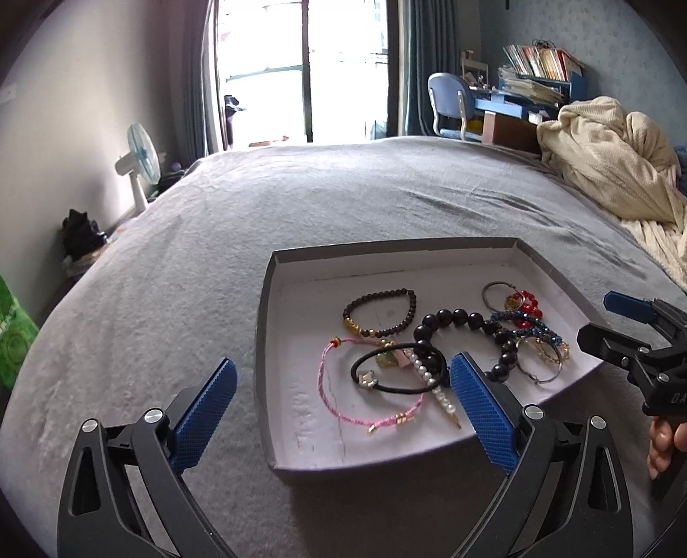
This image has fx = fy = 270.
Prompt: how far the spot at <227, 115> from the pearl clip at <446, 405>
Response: ~291.9 centimeters

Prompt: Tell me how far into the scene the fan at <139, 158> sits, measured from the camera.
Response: ~108.5 centimeters

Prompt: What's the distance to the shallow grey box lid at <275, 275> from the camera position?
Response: ~23.7 centimeters

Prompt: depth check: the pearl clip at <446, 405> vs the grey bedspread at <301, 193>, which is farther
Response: the grey bedspread

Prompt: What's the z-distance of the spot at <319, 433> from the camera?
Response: ~13.7 centimeters

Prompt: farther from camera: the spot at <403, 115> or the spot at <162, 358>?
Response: the spot at <403, 115>

